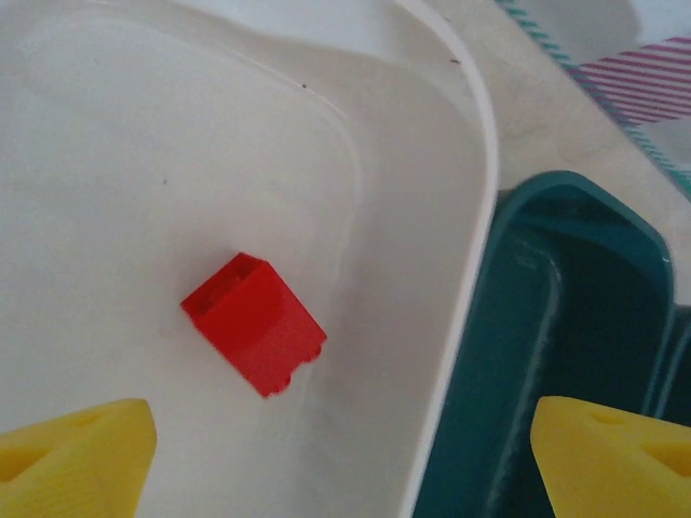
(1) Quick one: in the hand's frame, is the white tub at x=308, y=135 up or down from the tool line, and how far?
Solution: Go 4.1 centimetres up.
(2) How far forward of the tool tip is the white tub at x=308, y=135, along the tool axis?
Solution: About 11.5 centimetres, forward only.
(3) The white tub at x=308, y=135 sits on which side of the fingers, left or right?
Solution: Left, that's it.
